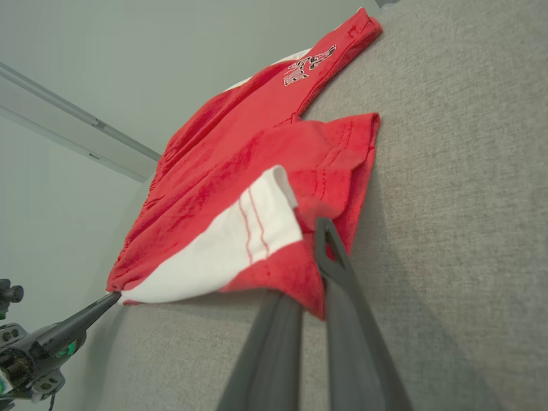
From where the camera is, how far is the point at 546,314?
6.9cm

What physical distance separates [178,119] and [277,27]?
0.43 metres

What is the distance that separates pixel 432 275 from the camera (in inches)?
3.78

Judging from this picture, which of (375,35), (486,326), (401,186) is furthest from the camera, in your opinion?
(375,35)

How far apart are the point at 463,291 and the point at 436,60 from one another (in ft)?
0.37

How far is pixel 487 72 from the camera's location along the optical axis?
10.9 centimetres

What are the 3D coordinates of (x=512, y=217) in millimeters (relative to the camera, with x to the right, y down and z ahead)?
(78, 4, 84)

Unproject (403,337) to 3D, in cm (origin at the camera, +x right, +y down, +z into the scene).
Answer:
(4.6, 4.7, 9.6)

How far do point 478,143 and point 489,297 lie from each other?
0.06m

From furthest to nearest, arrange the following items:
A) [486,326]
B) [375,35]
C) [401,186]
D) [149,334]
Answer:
[149,334]
[375,35]
[401,186]
[486,326]

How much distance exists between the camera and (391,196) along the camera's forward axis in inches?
4.77

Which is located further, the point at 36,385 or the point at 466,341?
the point at 36,385

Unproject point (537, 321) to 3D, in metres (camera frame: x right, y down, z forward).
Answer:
(0.074, 0.033, 0.070)

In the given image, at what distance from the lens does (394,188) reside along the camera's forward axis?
0.12m

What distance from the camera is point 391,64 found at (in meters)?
0.16

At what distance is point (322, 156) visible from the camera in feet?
0.47

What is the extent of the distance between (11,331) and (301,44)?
627 mm

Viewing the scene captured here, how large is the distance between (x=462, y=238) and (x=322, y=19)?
1.849 ft

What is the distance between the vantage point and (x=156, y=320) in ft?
0.83

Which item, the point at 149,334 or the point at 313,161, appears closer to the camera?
the point at 313,161

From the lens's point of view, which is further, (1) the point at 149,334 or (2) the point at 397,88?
(1) the point at 149,334

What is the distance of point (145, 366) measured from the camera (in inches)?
9.40

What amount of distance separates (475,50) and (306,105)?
111 mm
